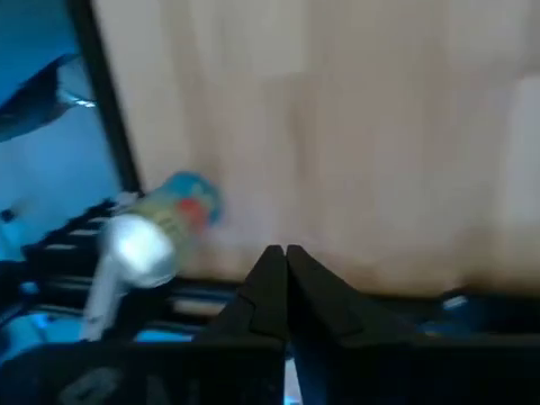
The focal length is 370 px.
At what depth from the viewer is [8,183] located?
1.56 meters

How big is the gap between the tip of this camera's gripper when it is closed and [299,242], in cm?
24.8

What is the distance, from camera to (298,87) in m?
0.30

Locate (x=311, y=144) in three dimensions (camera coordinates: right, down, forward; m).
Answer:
(0.034, -0.049, 0.313)

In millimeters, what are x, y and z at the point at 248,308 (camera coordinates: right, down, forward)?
(-4, 19, 66)

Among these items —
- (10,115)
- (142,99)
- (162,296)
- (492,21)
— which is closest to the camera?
(492,21)

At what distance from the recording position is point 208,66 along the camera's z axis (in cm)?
31.3

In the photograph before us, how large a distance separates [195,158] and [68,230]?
0.30 m

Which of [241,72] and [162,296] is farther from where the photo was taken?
[162,296]

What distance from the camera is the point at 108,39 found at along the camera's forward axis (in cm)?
33.3

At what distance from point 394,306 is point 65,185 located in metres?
1.47

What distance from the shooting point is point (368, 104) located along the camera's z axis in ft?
0.94

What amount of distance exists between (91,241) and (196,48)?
0.32 m

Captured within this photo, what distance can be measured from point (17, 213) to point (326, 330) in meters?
1.95

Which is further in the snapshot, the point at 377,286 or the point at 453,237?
the point at 377,286

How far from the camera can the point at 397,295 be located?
13.62 inches

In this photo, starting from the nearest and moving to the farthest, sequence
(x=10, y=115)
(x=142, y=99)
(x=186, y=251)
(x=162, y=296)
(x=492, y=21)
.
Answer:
(x=492, y=21) < (x=186, y=251) < (x=142, y=99) < (x=162, y=296) < (x=10, y=115)

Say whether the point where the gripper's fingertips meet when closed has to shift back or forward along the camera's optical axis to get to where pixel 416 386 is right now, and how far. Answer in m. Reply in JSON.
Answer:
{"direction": "back", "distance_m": 0.068}

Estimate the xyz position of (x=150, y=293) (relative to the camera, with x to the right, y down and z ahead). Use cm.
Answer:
(-13.8, 10.4, 41.6)

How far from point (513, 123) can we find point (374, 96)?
9.7 centimetres

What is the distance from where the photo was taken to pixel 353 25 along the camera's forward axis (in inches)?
10.48

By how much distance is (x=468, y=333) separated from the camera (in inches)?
12.27

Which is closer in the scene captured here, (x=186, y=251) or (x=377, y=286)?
(x=186, y=251)

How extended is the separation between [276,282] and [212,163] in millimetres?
285

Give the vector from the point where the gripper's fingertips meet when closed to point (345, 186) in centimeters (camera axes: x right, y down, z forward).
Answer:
(5.9, -3.2, 20.9)

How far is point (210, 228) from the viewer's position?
0.39 metres

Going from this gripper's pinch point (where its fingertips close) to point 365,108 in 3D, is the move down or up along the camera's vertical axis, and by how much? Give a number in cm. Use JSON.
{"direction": "up", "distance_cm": 9.1}
